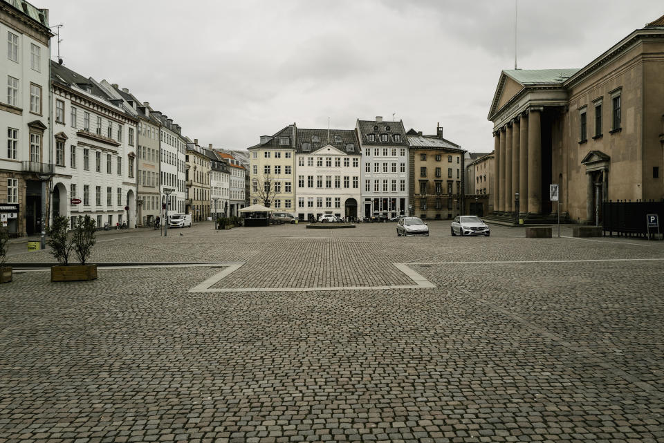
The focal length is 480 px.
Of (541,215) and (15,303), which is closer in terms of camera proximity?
(15,303)

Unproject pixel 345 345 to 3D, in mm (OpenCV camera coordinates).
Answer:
(185, 1706, 6594)

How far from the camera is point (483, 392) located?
16.0 ft

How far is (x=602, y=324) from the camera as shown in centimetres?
766

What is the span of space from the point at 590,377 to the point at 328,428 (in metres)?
3.07

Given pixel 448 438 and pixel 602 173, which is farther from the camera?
pixel 602 173

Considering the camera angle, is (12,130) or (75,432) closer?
(75,432)

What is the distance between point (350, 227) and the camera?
53188mm

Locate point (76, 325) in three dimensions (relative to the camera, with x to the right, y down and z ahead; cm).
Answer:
(-416, 170, 783)

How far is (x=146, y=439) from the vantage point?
13.0 feet

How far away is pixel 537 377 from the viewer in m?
5.29

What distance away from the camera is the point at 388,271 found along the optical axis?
580 inches

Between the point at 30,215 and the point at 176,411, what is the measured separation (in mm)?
37687

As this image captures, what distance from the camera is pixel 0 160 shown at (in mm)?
31578

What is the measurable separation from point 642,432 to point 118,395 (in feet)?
15.8

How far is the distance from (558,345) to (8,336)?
7.92 meters

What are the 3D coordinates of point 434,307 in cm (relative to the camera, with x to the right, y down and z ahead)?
(194, 164, 915)

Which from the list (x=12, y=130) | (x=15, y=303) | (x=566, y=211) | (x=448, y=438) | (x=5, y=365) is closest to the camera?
(x=448, y=438)

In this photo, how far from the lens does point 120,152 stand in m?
51.6

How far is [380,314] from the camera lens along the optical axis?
8594 mm

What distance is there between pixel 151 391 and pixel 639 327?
7093 millimetres

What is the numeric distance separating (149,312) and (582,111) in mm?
47523

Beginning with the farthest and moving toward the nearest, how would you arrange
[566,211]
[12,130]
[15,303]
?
[566,211]
[12,130]
[15,303]
